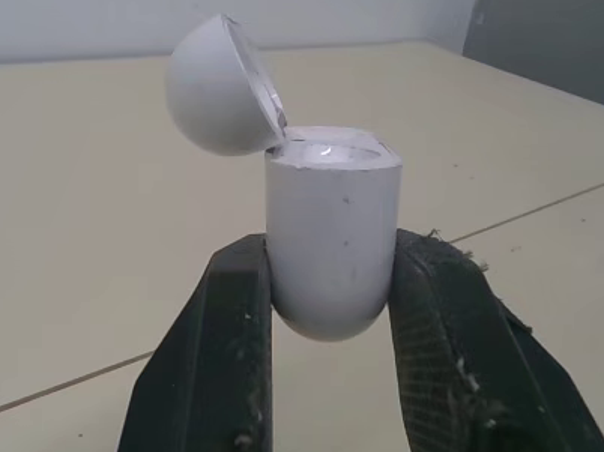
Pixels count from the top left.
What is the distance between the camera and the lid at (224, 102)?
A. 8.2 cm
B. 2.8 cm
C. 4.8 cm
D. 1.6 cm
A
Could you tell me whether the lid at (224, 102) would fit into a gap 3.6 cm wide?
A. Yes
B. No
A
